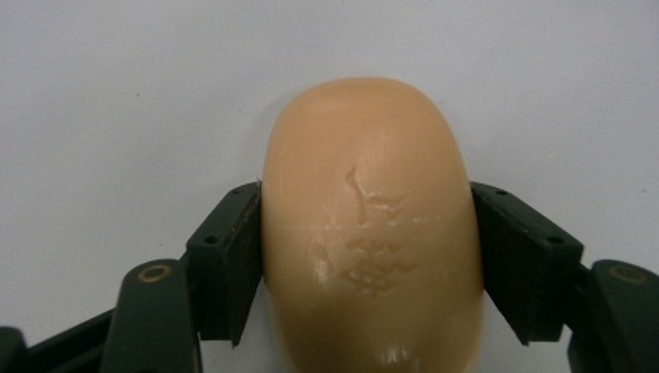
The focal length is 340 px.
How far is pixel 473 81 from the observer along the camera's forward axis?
11.8cm

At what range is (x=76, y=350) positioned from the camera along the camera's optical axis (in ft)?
0.20

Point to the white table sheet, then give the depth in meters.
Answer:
(115, 94), 0.117 meters

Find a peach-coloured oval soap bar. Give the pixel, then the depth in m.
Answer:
(370, 233), 0.074 m

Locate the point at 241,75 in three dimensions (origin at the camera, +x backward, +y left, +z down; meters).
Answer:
(-0.118, 0.031, -0.039)

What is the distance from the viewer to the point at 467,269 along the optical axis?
0.08 metres

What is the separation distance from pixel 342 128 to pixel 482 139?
5.9cm

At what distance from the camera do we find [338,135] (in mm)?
80

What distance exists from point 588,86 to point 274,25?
0.372 feet

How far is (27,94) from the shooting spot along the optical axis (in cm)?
11.7

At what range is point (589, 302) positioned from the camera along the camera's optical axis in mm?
61

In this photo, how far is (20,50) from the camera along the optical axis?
0.12 m

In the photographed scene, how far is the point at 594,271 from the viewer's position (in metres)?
0.06

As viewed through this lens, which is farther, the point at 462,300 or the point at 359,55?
the point at 359,55

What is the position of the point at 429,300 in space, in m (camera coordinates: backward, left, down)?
(-0.073, -0.022, 0.025)

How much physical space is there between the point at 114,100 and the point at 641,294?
0.488ft

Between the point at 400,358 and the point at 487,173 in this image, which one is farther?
the point at 487,173

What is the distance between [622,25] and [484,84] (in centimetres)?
5.7
